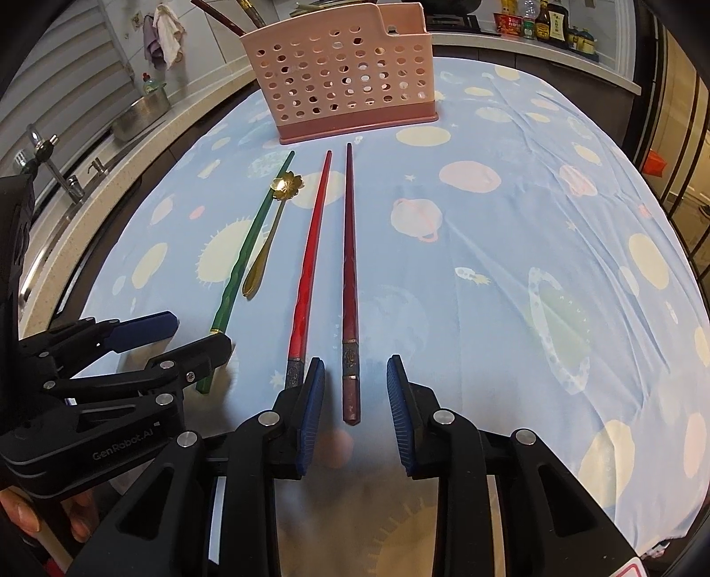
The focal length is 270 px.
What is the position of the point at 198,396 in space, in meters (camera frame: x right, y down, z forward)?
(-0.094, 0.058, 0.136)

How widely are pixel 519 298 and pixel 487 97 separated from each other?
1.096 ft

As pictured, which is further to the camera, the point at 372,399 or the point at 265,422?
the point at 372,399

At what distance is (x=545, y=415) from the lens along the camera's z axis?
9.8 cm

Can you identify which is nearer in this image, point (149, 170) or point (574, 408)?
point (574, 408)

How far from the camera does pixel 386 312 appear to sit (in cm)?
14.3

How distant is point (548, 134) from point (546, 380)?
0.920 feet

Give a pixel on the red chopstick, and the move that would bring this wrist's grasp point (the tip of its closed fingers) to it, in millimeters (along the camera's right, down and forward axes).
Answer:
[308, 270], offset (-31, -53, 36)

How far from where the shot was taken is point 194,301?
0.175 m

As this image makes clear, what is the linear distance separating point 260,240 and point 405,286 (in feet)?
0.373

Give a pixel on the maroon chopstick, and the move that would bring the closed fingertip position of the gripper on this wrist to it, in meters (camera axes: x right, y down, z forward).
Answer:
(349, 284), offset (-0.006, -0.044, 0.027)

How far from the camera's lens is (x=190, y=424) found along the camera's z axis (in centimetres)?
12.7

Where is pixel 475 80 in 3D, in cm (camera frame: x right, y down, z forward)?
(20.0, -37.0, 32.5)

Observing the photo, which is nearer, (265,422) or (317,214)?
(265,422)

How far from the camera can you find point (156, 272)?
8.08 inches

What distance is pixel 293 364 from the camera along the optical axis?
0.135 m

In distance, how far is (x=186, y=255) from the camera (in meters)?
0.205

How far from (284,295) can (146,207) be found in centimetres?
32.4

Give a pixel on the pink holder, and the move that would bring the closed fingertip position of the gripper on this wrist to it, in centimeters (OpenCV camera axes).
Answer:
(341, 75), offset (-1.6, -25.7, 7.6)

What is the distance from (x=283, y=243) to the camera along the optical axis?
186mm
